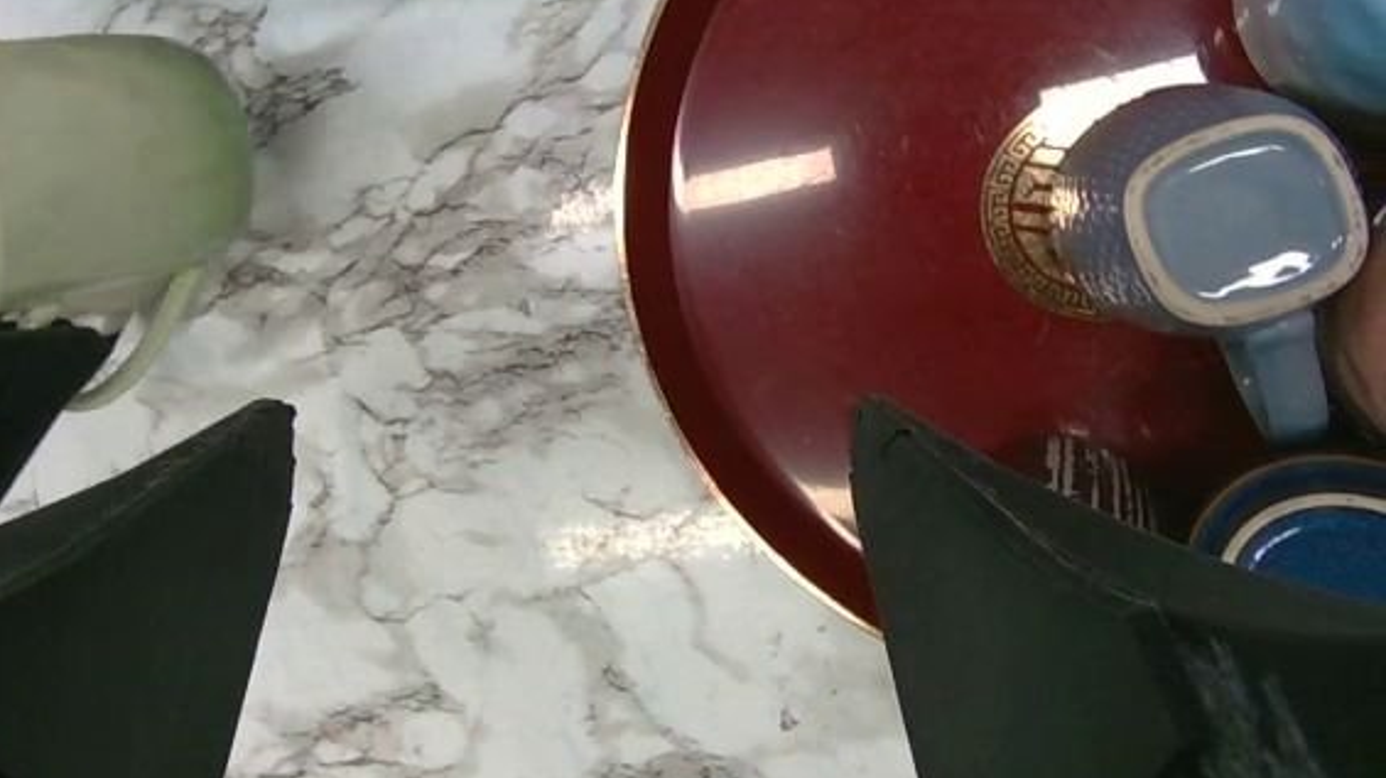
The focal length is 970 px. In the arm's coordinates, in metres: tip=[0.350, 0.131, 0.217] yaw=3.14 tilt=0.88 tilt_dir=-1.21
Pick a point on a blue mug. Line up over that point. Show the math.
Blue mug: pixel (1208, 207)
Where the gripper would land: (821, 315)
Error right in the picture ~ 0.101 m
Error up in the picture ~ 0.032 m
Picture right, in the arm's axes = (cos(yaw), sin(yaw)) = (cos(3.14), sin(3.14)) = (-1.000, 0.002)
Picture up, in the arm's axes = (-sin(yaw), cos(yaw)) = (-0.002, -1.000)
Move = error right * picture right + error up * picture up = 0.101 * (-1.000, 0.002) + 0.032 * (-0.002, -1.000) = (-0.101, -0.032) m
Target = tip + move = (0.350, 0.131) + (-0.101, -0.032) = (0.249, 0.099) m
Distance to move = sqrt((-0.101)**2 + (-0.032)**2) = 0.106 m
Lined up before the move (within 0.02 m)? 0.106 >= 0.02, so no
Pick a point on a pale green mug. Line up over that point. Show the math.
Pale green mug: pixel (74, 168)
Where the gripper would land: (821, 315)
Error right in the picture ~ -0.202 m
Error up in the picture ~ 0.051 m
Picture right, in the arm's axes = (cos(yaw), sin(yaw)) = (cos(3.14), sin(3.14)) = (-1.000, 0.002)
Picture up, in the arm's axes = (-sin(yaw), cos(yaw)) = (-0.002, -1.000)
Move = error right * picture right + error up * picture up = -0.202 * (-1.000, 0.002) + 0.051 * (-0.002, -1.000) = (0.202, -0.051) m
Target = tip + move = (0.350, 0.131) + (0.202, -0.051) = (0.552, 0.080) m
Distance to move = sqrt(0.202**2 + (-0.051)**2) = 0.208 m
Lined up before the move (within 0.02 m)? 0.208 >= 0.02, so no
